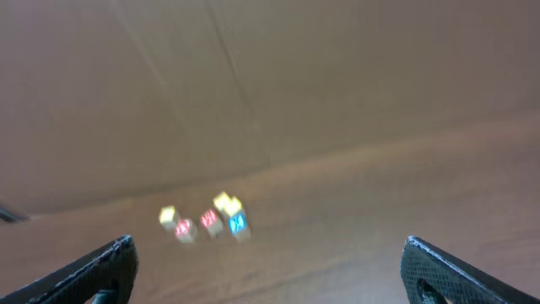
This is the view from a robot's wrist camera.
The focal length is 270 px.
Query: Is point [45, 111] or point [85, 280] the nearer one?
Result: Point [85, 280].
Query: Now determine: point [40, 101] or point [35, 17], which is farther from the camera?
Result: Point [40, 101].
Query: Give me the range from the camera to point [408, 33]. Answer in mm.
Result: 460 mm.
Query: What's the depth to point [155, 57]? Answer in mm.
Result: 484 mm.
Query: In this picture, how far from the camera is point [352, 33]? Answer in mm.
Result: 460 mm.
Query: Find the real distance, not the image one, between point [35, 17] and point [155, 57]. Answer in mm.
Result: 193 mm.
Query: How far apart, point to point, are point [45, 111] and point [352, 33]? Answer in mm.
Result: 629 mm.
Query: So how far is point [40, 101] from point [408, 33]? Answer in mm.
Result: 717 mm.
